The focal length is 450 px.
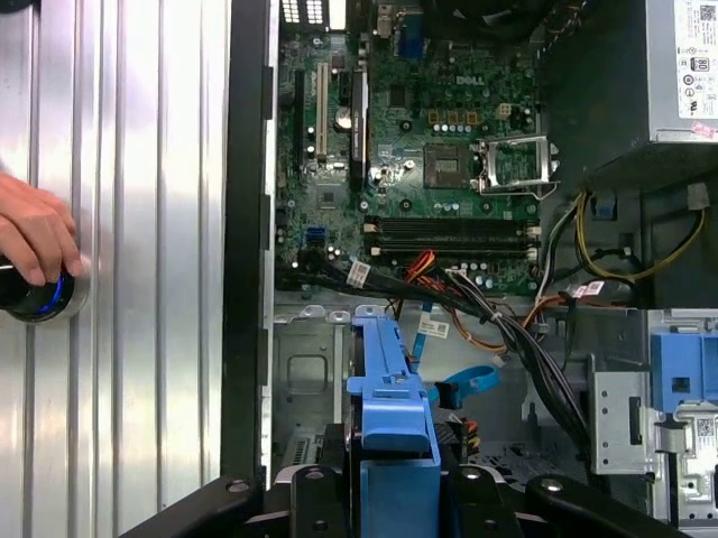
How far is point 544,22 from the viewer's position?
38.3 centimetres

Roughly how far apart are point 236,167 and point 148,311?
0.235 m

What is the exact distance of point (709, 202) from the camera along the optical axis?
0.344 metres

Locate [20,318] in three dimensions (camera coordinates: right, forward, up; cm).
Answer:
(-29.3, 38.4, -3.9)

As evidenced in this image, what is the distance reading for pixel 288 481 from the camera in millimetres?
115

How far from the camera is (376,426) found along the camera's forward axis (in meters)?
0.119

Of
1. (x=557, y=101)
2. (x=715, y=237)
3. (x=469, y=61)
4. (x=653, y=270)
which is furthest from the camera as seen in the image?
(x=469, y=61)

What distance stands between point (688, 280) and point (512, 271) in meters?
0.140

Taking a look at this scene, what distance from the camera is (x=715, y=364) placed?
261 mm

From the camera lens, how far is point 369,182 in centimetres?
41.4

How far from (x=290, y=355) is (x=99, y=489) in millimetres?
216

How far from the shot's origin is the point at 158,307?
0.420 m

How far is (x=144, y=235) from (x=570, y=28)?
0.426 meters

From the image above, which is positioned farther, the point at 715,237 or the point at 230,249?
the point at 715,237

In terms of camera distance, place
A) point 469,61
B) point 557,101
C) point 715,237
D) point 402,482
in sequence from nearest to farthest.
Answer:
point 402,482 < point 715,237 < point 557,101 < point 469,61

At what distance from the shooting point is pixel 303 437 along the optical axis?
409 millimetres

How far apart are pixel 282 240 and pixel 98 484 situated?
285mm

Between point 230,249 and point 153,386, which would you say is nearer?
point 230,249

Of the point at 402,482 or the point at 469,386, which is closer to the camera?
the point at 402,482

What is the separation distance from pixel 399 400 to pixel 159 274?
0.358 metres

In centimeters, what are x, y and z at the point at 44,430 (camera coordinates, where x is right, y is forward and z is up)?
(-29.0, 40.9, -14.6)

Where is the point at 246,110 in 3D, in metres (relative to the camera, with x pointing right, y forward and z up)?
(-0.062, 0.250, 0.092)

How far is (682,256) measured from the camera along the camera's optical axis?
1.225 feet
